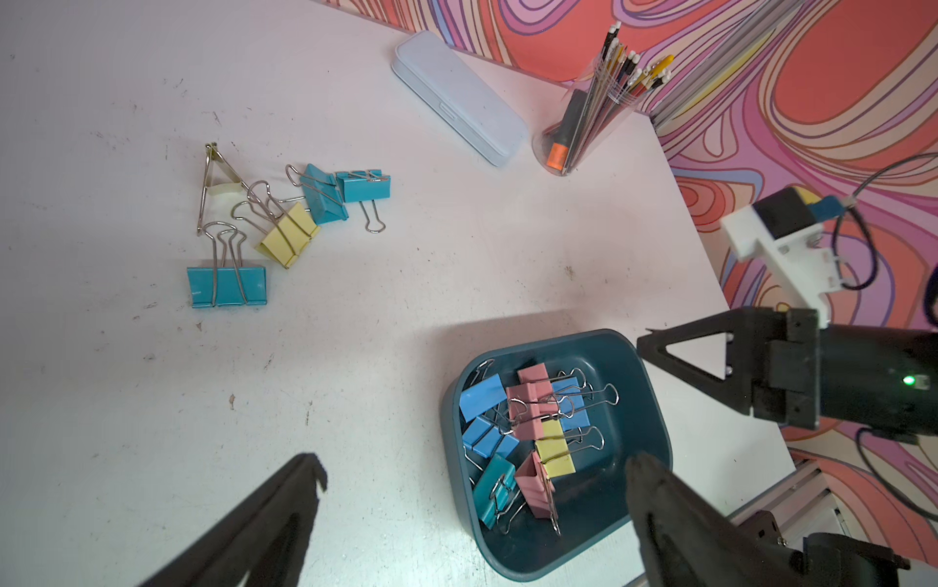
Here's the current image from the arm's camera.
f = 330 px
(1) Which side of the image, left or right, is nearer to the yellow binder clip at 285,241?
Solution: Left.
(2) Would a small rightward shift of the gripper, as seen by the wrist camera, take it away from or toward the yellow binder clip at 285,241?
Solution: Away from.
